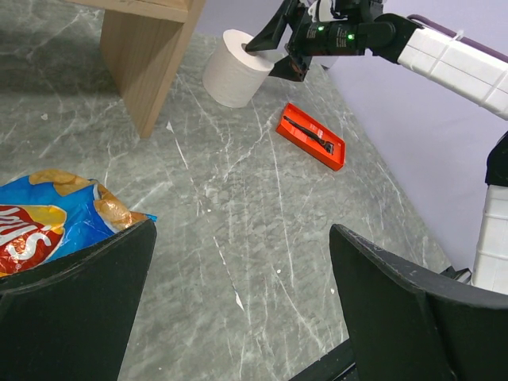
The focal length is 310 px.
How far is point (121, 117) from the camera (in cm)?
48.0
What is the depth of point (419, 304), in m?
0.067
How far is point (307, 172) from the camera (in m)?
0.651
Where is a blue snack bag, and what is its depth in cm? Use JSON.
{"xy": [57, 213], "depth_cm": 28.4}
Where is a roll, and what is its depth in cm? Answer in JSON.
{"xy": [235, 73], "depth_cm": 57.0}
